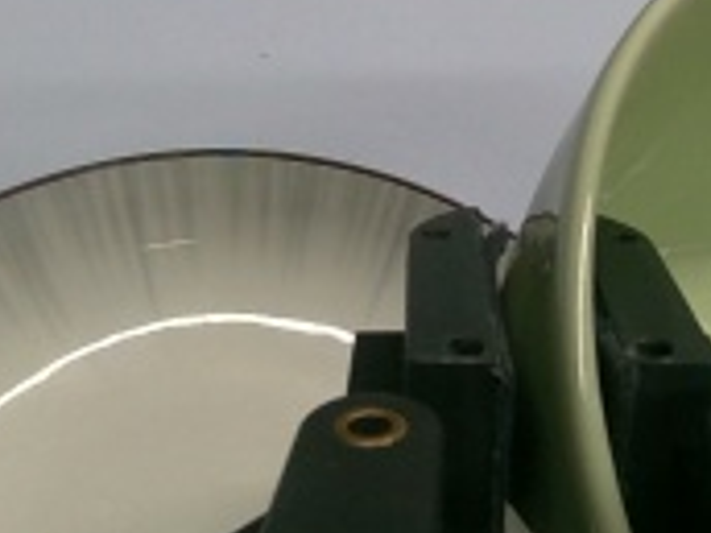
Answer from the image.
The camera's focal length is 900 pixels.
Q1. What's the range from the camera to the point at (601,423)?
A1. 6.9 cm

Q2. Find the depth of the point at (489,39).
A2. 26.6 cm

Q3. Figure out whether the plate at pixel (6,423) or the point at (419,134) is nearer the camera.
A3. The plate at pixel (6,423)

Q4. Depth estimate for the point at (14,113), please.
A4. 21.9 cm

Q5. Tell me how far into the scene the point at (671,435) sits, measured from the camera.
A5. 6.8 cm

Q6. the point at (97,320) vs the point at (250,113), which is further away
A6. The point at (250,113)

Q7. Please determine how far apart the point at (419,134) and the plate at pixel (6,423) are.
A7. 12.4 cm

